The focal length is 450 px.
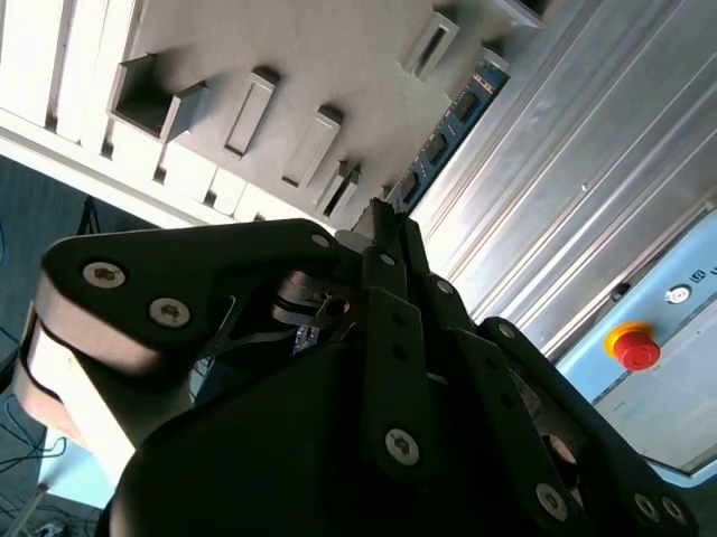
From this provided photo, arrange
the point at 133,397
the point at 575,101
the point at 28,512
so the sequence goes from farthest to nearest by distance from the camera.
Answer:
the point at 28,512 > the point at 575,101 > the point at 133,397

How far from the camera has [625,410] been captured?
0.386 m

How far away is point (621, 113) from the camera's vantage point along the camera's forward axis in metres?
0.288

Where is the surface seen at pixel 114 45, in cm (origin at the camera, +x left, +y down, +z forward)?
(15.5, -14.1, 28.1)

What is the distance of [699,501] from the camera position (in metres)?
1.956

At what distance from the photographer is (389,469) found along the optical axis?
0.063 metres

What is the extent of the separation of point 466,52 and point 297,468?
0.269 m

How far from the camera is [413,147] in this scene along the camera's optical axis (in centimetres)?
30.2

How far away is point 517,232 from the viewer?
1.112 feet

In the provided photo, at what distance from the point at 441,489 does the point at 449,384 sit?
28 millimetres

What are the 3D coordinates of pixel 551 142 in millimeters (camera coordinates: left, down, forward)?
(-133, -84, 301)

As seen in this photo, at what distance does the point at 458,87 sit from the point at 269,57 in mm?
120

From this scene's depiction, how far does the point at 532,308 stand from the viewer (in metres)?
0.377

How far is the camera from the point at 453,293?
0.133 meters

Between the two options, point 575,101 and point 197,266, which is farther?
point 575,101

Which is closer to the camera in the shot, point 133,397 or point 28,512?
point 133,397

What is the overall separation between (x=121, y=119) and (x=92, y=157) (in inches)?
3.28

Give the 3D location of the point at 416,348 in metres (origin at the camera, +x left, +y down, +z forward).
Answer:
(-0.012, 0.017, 0.091)

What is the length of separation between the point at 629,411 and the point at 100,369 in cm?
43.6

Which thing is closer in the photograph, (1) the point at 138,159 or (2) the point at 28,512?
(1) the point at 138,159

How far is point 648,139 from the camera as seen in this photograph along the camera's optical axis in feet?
0.973

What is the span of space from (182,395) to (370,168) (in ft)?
0.832

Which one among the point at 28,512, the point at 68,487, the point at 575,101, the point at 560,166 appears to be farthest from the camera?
the point at 28,512
